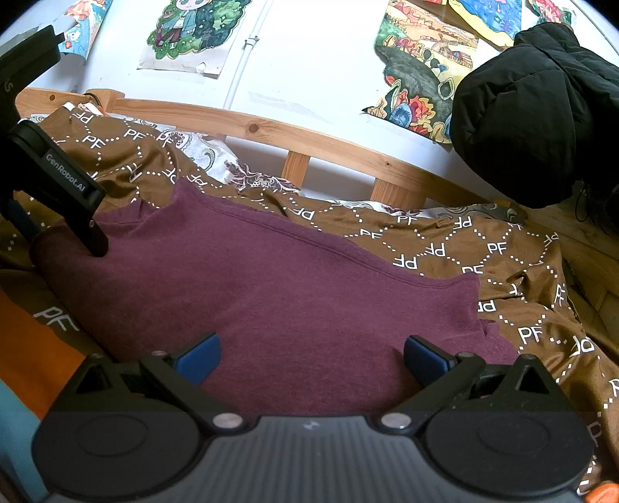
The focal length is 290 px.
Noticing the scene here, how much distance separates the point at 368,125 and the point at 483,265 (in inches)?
16.39

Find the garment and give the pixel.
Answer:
(271,279)

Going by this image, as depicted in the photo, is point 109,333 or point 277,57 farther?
point 277,57

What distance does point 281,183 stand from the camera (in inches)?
21.48

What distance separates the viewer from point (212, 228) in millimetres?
287

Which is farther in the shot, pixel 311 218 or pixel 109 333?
pixel 311 218

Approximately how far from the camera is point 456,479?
0.036 metres

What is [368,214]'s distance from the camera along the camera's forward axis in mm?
425

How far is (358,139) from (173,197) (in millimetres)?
445

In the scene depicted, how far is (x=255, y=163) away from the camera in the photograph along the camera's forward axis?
57.3 centimetres

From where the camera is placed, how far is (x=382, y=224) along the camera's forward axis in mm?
422

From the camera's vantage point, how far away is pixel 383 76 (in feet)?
1.791

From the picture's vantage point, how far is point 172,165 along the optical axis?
0.400m

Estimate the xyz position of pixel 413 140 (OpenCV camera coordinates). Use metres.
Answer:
(0.236, -0.305, 0.599)

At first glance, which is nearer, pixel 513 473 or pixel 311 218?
pixel 513 473

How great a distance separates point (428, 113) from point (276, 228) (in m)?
0.518

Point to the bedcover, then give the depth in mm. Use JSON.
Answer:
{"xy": [484, 248], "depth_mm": 377}

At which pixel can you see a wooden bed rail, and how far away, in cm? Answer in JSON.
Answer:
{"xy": [271, 128], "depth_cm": 53.1}

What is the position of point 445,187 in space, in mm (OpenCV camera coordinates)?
(291, -182, 568)

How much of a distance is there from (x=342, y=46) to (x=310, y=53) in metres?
0.078

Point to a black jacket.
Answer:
(542, 108)
